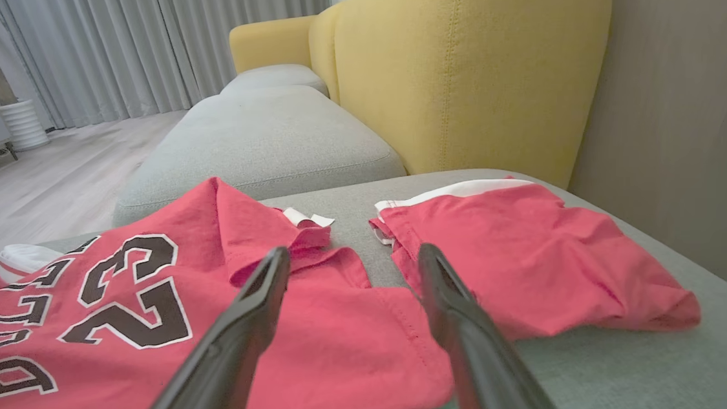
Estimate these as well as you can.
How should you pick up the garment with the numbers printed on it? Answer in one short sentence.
Pinch a fold of the fabric gently between your fingers and lift slowly so it doesn't snag.
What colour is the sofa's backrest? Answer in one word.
Yellow
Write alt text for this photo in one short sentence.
A robot gripper reaches towards red clothing lying on a sofa with grey seats and a yellow back.
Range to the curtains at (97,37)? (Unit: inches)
approx. 111.6 in
